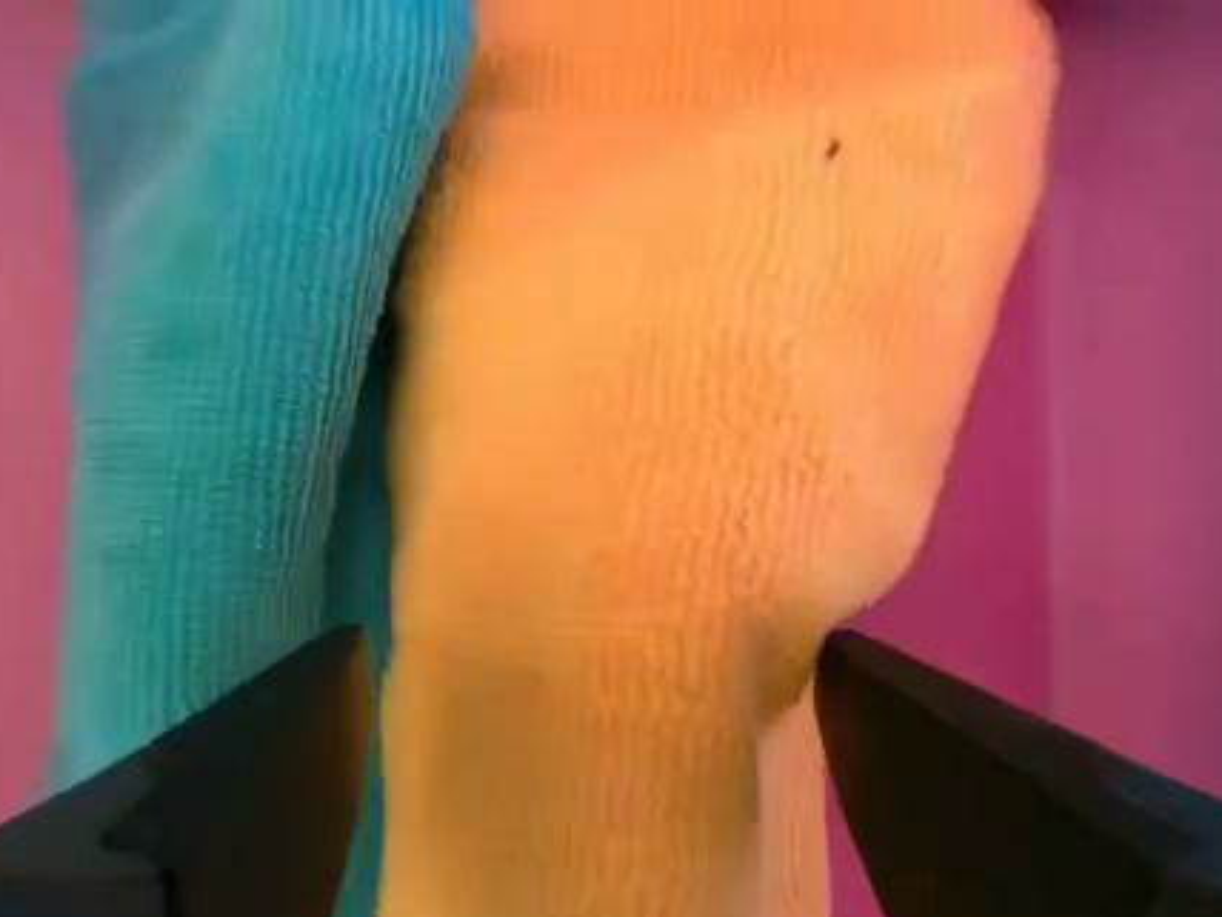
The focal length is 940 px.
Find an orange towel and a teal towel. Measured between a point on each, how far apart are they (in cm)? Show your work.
Orange towel: at (735, 201), depth ≈ 10.9 cm
Teal towel: at (258, 104), depth ≈ 10.7 cm
Gap across the image ≈ 5.6 cm
Depth gap = 10.9 − 10.7 = 0.2 cm
Distance = √(gap across the image² + depth gap²) = √(5.6² + 0.2²) = 5.6 cm
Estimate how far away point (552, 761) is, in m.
0.103
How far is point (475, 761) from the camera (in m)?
0.106
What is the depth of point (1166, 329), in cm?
16.4
